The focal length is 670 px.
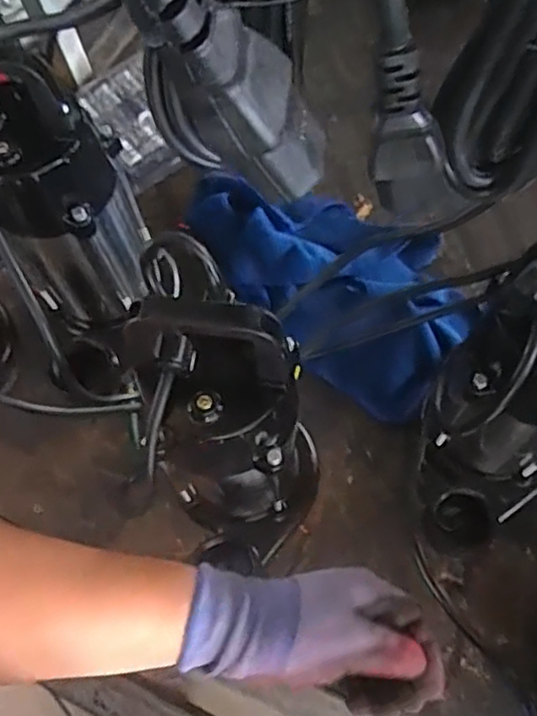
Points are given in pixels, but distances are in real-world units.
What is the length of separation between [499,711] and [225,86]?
546 mm

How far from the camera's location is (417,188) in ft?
0.738

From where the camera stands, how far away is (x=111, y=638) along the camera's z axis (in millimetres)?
378

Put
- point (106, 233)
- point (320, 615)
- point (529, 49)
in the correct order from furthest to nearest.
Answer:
1. point (106, 233)
2. point (320, 615)
3. point (529, 49)

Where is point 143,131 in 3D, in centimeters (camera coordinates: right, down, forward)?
(-13.5, -24.5, 74.8)

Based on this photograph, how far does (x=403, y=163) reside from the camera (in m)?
0.215

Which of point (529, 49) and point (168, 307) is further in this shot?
point (168, 307)

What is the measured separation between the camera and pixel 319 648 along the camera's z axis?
0.377 m

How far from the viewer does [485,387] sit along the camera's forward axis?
0.406 metres

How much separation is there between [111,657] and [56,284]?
331 millimetres

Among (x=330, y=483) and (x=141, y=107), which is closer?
(x=330, y=483)

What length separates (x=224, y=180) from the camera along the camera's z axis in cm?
69.8

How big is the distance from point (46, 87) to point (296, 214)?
337 mm

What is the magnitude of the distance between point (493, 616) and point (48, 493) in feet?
1.332

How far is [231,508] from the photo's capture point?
52.8 centimetres

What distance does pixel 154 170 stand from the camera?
74.7cm

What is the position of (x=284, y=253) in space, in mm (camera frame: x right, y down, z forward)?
(17, -101, 657)

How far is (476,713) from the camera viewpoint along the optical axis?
20.49 inches

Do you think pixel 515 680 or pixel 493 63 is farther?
pixel 515 680

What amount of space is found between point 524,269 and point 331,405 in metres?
0.315

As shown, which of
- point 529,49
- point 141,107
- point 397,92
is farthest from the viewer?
point 141,107

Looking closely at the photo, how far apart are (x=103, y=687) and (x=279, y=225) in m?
0.439

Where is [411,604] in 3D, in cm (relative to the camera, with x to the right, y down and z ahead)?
(9.2, 15.8, 42.1)
